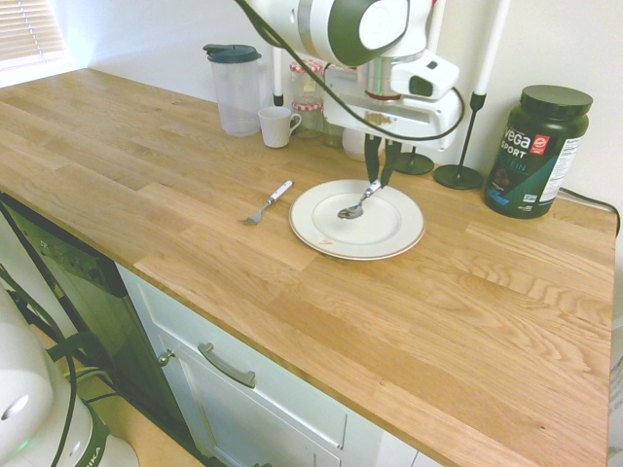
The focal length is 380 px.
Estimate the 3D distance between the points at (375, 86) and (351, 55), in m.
0.101
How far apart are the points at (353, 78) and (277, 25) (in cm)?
14.0
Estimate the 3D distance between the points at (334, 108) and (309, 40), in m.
0.177
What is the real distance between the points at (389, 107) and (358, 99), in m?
0.048
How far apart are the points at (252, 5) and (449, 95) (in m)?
0.253
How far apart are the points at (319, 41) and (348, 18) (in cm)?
3.8
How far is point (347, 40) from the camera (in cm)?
37.0
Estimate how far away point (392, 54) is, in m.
0.445
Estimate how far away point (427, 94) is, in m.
0.458
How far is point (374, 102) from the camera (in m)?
0.526
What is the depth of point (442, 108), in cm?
46.5
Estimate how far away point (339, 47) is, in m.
0.376
